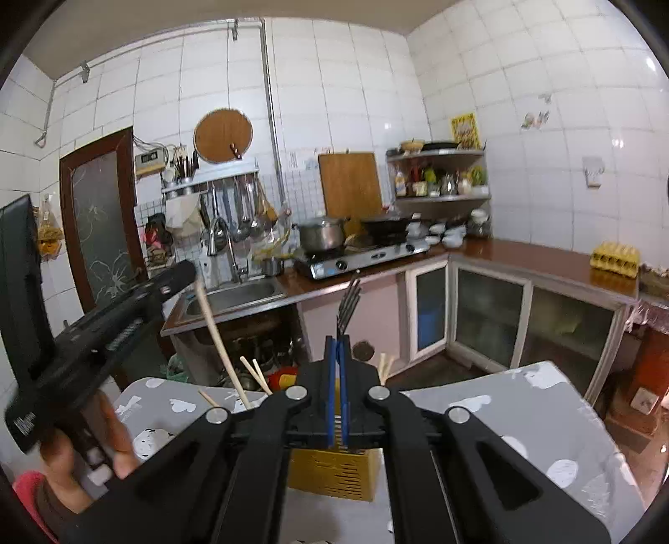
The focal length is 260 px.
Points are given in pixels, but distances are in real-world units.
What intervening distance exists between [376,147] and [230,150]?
3.380 feet

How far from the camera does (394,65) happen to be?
162.8cm

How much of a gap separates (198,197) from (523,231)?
6.646 ft

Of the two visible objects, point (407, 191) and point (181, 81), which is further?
point (407, 191)

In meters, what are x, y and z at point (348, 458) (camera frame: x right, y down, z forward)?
(0.014, 0.193, 0.221)

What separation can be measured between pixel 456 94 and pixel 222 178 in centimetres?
180.9

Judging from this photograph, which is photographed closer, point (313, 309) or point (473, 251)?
point (313, 309)

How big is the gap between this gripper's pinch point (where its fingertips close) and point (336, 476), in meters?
0.232

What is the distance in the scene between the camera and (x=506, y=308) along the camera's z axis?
1.099 metres

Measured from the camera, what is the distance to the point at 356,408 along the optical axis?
0.249 feet

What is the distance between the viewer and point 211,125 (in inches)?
48.74

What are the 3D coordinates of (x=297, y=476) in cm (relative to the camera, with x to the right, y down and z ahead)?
(-5.0, 26.4, 26.1)

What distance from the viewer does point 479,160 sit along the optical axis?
1530mm

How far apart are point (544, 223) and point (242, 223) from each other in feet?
6.140

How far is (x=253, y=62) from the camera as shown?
1233mm

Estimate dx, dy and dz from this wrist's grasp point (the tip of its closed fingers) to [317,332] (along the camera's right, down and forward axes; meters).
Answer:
(-0.087, 0.231, 1.057)

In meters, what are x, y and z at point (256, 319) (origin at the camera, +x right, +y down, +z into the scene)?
(-0.358, 0.203, 1.116)

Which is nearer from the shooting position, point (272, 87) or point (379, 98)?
point (272, 87)

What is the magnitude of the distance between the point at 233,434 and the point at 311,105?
1.848 meters

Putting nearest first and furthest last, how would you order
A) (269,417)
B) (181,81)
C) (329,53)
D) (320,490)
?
(269,417) < (320,490) < (181,81) < (329,53)

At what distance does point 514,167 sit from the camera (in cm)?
129.2

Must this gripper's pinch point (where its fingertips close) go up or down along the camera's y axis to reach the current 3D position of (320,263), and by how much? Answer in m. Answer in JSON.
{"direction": "up", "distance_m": 0.089}

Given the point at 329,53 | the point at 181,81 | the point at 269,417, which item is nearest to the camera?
the point at 269,417

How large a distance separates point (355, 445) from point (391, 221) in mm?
1394

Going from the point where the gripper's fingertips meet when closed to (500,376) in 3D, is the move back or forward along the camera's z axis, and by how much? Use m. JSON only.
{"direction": "forward", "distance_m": 0.286}

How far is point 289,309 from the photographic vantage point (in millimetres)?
1161

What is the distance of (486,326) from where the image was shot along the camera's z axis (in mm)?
1269
